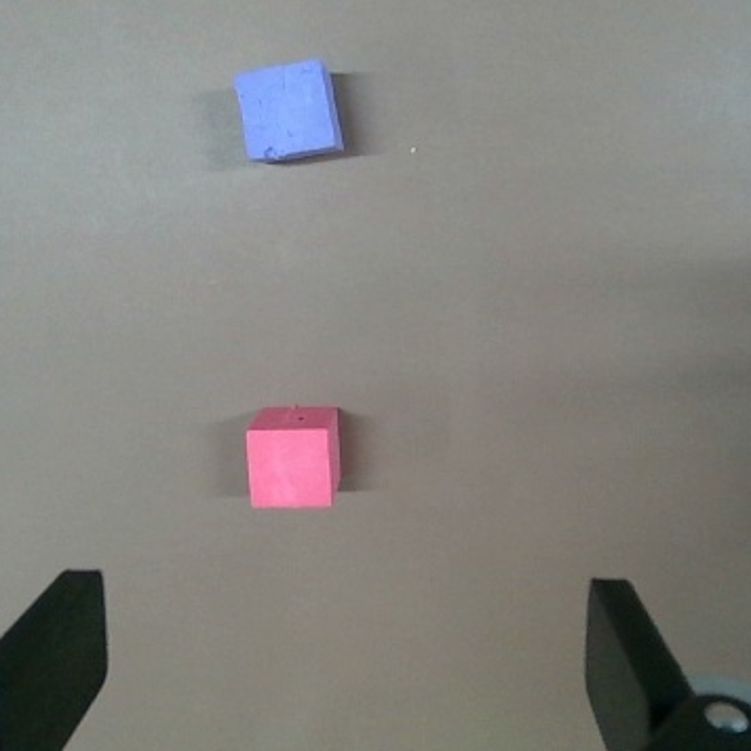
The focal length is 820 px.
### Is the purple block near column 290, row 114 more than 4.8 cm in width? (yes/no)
yes

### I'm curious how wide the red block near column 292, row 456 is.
6.9 cm

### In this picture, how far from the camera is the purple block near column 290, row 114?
55.6 cm

